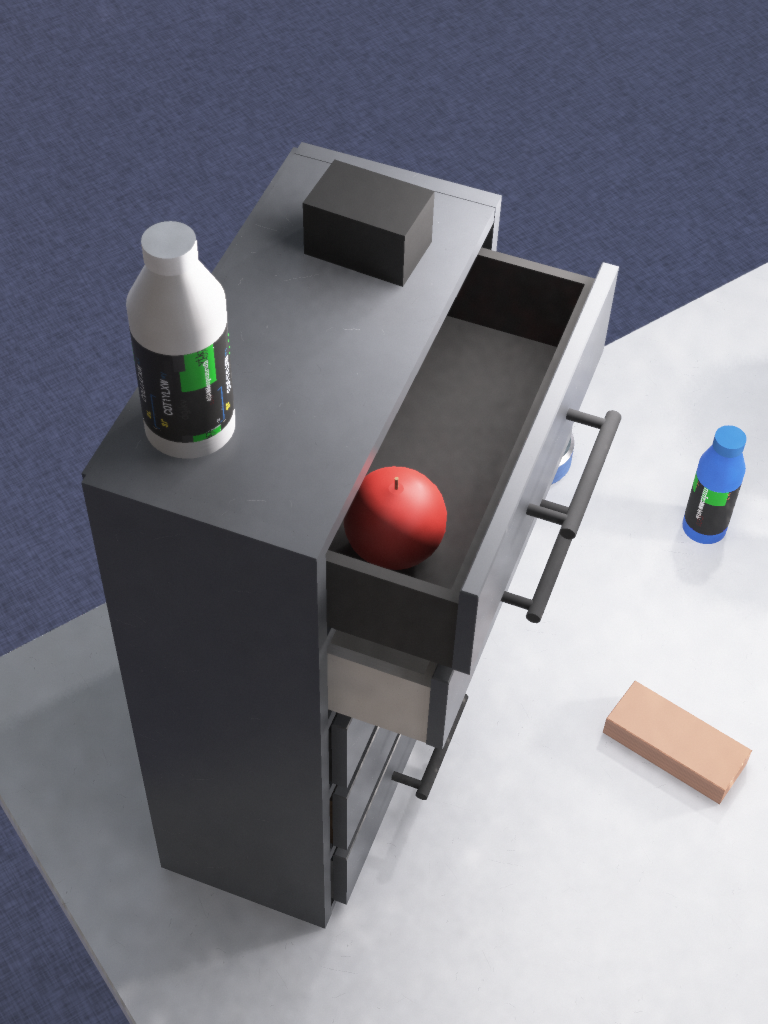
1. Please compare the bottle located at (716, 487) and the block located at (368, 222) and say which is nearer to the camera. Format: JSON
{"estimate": "block"}
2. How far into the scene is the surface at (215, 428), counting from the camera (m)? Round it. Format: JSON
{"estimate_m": 1.0}
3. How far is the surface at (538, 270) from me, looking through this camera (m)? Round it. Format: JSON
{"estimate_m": 1.1}
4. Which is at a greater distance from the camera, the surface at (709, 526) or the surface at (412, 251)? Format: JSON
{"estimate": "surface at (709, 526)"}
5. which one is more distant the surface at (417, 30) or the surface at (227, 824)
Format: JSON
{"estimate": "surface at (417, 30)"}
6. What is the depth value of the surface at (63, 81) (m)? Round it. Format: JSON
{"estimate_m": 3.5}
